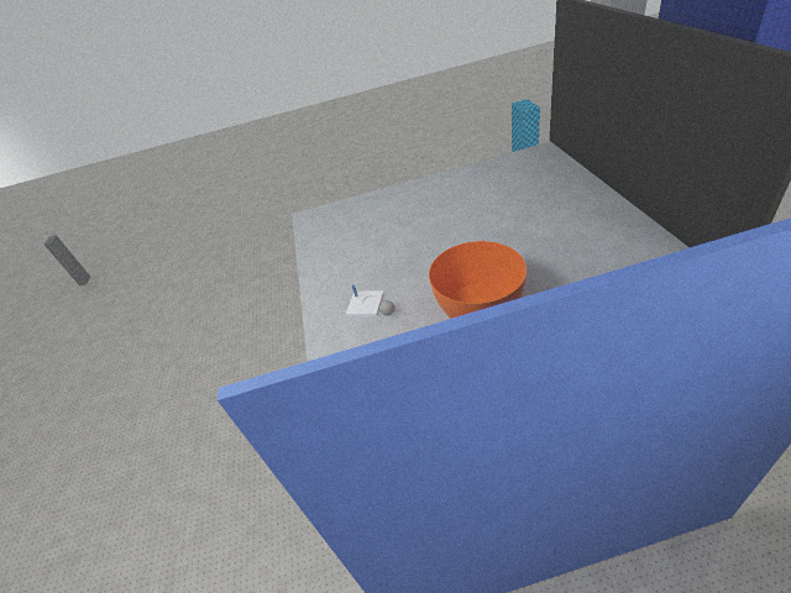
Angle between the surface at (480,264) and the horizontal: 73 deg
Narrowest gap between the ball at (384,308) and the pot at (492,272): 12.2 cm
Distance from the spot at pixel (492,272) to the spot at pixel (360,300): 38.4 cm
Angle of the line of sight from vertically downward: 48 deg
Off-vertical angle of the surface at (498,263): 14 deg
